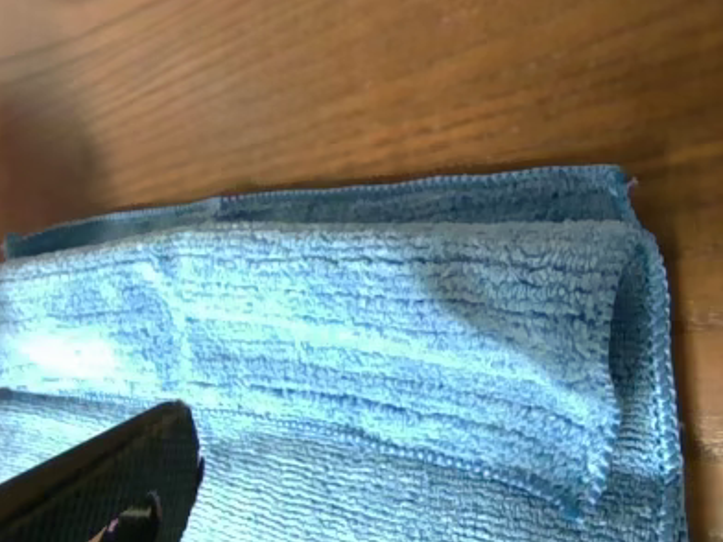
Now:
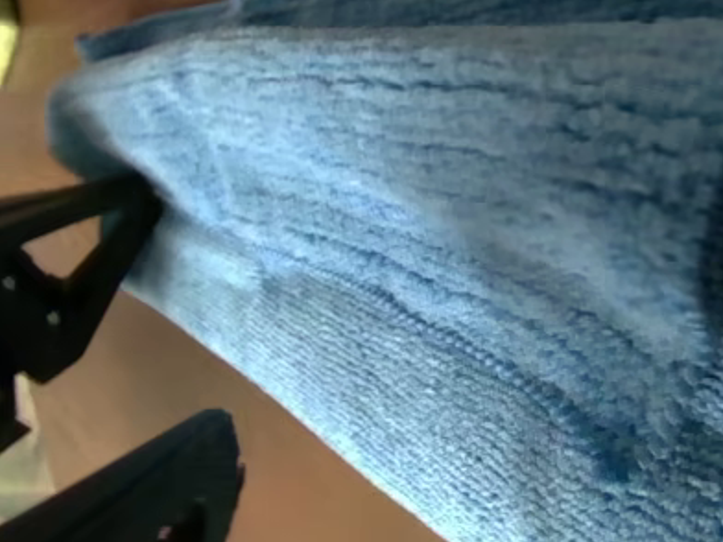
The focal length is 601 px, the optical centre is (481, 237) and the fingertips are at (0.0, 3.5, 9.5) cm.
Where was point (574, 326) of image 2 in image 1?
[527, 418]
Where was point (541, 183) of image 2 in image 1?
[509, 316]
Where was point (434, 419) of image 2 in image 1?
[412, 525]
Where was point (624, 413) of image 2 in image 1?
[573, 470]
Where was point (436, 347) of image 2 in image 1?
[407, 467]
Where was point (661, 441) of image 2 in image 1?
[601, 481]
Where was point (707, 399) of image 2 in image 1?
[633, 456]
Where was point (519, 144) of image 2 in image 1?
[495, 293]
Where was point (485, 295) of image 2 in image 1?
[453, 412]
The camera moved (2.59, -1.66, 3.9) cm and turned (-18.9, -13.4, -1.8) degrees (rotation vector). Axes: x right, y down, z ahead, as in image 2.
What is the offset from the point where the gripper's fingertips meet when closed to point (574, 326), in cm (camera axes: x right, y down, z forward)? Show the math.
In image 1: (527, 418)
Lens distortion: small
Corrected for the turn = (527, 418) rotated by (18.9, 13.4, 1.8) degrees = (667, 221)
Disparity in y = 221 - 326 = -105 px
Pixels from centre = 221 - 237 = -16 px
Depth = (focal length * move down - pixels from centre * move ahead) / disparity = (601 * (-1.66) - (-16) * 3.9) / (-105) = (-997.66 - (-62.4)) / (-105) = -935.26 / (-105) = 8.9 cm
Right of the camera = (x - centre x) * depth / focal length = (574 - 481) * 8.9 / 601 = 1.4 cm
Down from the camera = (y - centre y) * depth / focal length = (326 - 237) * 8.9 / 601 = 1.3 cm
From the fingertips = (right, down, depth) - fingertips = (1.4, 1.3, 8.9) - (0.0, 3.5, 9.5) = (1.4, -2.2, -0.6) cm
Between the fingers? no
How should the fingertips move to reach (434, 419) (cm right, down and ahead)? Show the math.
In image 1: (412, 525)
Lens distortion: small
Corrected for the turn = (412, 525) rotated by (18.9, 13.4, 1.8) degrees = (549, 307)
Disparity in x = 549 - 434 = 115 px
Pixels from centre = 549 - 481 = 68 px
Depth = (focal length * move right - pixels from centre * move ahead) / disparity = (601 * 2.59 - 68 * 3.9) / 115 = (1556.59 - 265.2) / 115 = 1291.39 / 115 = 11.2 cm
Right of the camera = (x - centre x) * depth / focal length = (434 - 481) * 11.2 / 601 = -0.9 cm
Down from the camera = (y - centre y) * depth / focal length = (419 - 237) * 11.2 / 601 = 3.4 cm
From the fingertips = (right, down, depth) - fingertips = (-0.9, 3.4, 11.2) - (0.0, 3.5, 9.5) = (-0.9, -0.1, 1.7) cm
Between the fingers? no
